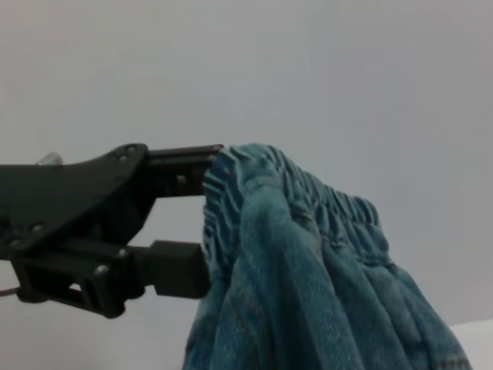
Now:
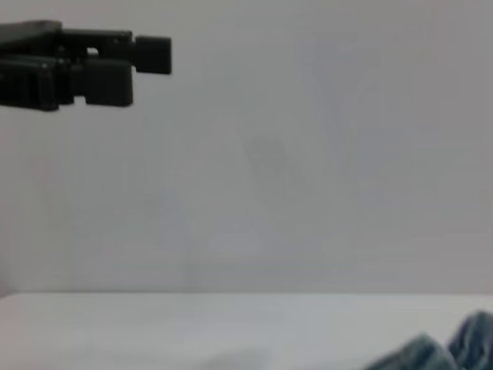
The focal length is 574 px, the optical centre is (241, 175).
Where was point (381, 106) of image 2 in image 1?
[428, 148]
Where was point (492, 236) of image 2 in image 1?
out of view
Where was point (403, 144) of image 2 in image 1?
[458, 179]
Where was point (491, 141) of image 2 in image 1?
out of view
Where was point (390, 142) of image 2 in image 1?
[446, 179]
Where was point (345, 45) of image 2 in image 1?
[379, 100]
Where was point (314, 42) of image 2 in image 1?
[349, 104]
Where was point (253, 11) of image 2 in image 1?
[287, 89]
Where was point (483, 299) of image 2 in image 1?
out of view
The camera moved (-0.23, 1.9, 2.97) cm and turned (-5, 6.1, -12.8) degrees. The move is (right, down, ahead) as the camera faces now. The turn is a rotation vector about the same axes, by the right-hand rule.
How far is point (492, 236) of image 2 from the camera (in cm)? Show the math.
Same point in image 1: out of view, so can't triangulate
Estimated depth ≈ 45.0 cm
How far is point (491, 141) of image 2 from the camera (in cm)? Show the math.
Same point in image 1: out of view, so can't triangulate
Estimated depth ≈ 42.8 cm
